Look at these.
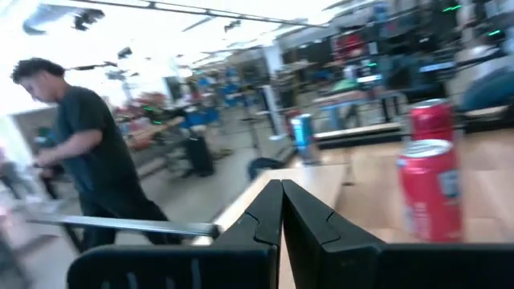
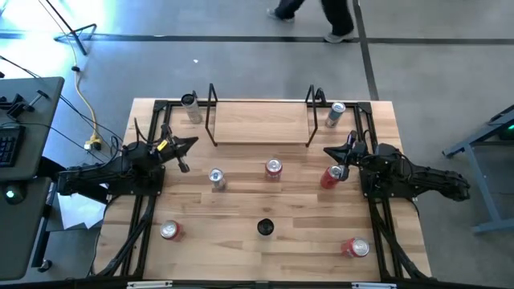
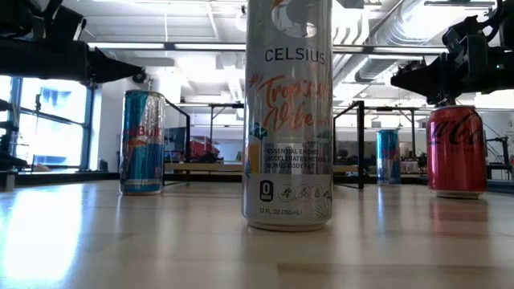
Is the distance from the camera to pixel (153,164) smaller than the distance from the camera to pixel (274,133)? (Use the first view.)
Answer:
yes
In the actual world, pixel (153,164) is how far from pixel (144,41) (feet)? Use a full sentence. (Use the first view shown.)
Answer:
Taking depth into account, pixel (153,164) and pixel (144,41) are 6.2 feet apart.
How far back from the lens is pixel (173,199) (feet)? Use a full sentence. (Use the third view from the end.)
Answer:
Relative to the camera, pixel (173,199) sits at a depth of 10.7 feet.
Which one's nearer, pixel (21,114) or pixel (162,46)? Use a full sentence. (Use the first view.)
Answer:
Of the two, pixel (21,114) and pixel (162,46), the one nearest the camera is pixel (21,114).
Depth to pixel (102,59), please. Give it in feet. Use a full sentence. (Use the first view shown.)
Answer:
The distance between the lens and pixel (102,59) is 11.8 feet.
